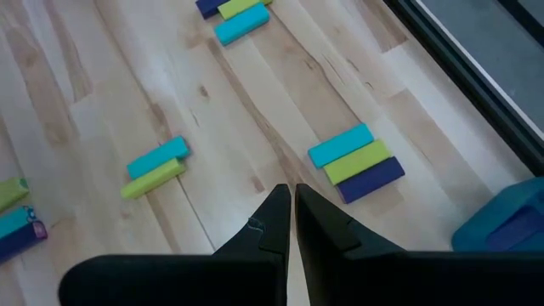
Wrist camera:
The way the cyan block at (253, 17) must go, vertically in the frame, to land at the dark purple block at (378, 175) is down.
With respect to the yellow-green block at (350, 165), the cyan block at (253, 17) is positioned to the left in the frame.
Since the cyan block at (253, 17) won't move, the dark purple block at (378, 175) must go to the left in the image to meet it.
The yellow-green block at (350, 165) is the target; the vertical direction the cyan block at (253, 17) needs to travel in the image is down.
